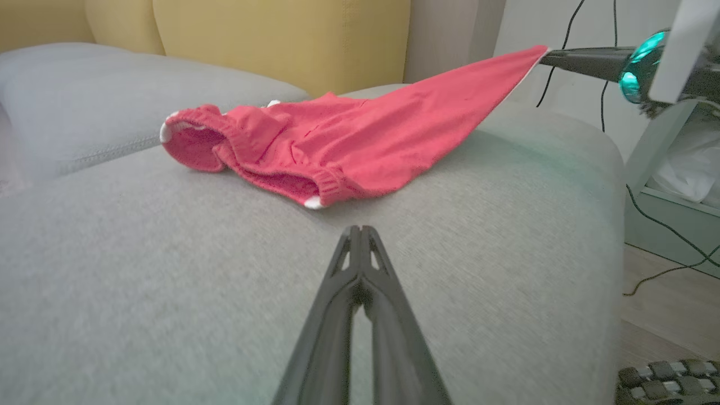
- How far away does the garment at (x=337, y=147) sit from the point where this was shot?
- Around 25.4 centimetres
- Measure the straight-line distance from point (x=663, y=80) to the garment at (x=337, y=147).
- Around 28.6 centimetres
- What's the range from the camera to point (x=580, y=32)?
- Around 78.2 centimetres
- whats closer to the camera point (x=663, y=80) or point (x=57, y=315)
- Point (x=57, y=315)
